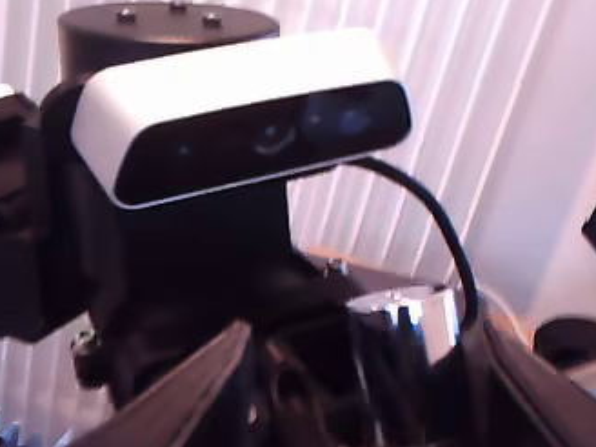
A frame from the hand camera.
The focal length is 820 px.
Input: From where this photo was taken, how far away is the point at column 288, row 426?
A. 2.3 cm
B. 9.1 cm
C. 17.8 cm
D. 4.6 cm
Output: C. 17.8 cm
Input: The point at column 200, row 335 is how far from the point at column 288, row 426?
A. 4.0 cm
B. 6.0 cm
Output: A. 4.0 cm
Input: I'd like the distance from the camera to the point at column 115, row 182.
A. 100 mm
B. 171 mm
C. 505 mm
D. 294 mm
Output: B. 171 mm
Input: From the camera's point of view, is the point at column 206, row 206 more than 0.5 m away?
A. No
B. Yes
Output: A. No
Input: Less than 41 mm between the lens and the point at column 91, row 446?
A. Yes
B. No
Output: B. No
